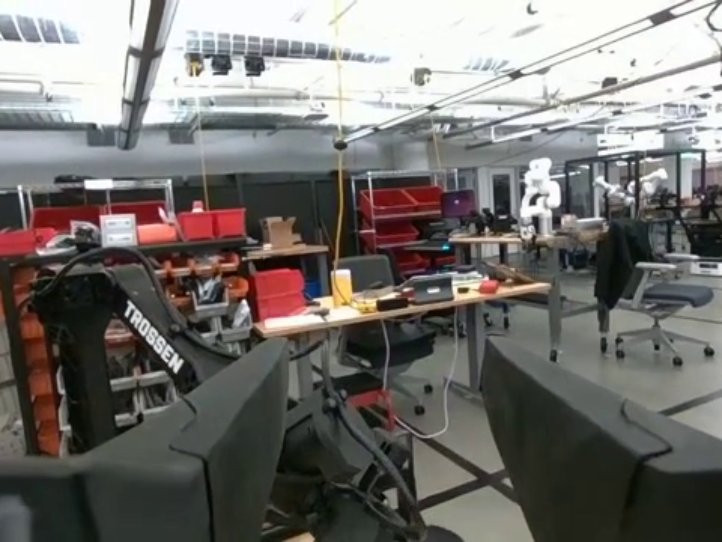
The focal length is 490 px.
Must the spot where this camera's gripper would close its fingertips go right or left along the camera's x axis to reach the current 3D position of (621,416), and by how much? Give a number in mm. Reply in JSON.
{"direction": "right", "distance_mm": 32}

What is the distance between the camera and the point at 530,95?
5.65 meters

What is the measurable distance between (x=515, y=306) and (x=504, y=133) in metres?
2.06

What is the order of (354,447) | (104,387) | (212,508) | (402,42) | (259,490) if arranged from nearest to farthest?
1. (212,508)
2. (259,490)
3. (354,447)
4. (104,387)
5. (402,42)

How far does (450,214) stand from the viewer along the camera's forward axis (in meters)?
5.31

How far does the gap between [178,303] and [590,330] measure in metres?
3.77

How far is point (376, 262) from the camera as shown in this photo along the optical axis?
131.53 inches

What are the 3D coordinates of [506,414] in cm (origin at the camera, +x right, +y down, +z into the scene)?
(2.7, 2.7, 9.3)

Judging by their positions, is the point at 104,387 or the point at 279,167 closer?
the point at 104,387

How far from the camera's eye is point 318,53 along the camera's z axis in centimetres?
423.9

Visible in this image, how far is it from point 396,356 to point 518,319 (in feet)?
7.79

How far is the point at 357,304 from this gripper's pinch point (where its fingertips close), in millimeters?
2532

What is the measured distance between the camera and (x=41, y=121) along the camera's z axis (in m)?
4.75

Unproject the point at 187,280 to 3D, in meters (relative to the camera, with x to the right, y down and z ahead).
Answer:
(-0.797, 0.045, 2.187)

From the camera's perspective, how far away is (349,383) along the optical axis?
2.89 m

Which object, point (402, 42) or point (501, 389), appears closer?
point (501, 389)

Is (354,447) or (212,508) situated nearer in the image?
(212,508)

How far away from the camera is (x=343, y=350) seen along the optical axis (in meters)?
3.21

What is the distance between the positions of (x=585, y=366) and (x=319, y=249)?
2.65m

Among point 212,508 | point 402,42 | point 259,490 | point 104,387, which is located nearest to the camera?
point 212,508

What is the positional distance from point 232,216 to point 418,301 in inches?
41.77

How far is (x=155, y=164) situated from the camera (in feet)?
17.40

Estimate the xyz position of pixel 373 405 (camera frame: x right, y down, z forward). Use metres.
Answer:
(0.073, 0.819, 2.965)

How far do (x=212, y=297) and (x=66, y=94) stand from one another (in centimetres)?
334.9

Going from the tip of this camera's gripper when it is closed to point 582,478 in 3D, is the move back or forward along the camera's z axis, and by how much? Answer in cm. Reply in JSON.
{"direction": "back", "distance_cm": 3.9}

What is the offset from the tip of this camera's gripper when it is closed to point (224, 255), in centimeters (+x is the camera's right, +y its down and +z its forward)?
(-64.4, -9.3, 213.8)

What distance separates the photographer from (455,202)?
5273mm
